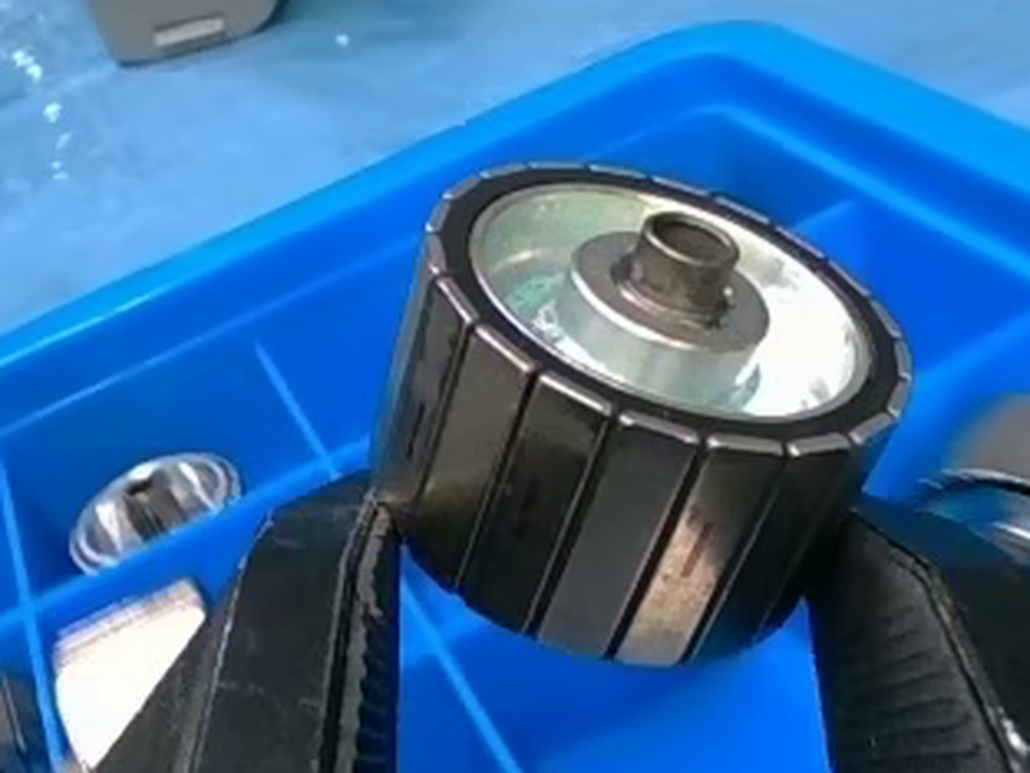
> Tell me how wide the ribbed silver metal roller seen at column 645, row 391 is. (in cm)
3.2cm
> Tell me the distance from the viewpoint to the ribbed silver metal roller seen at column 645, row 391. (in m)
0.083m
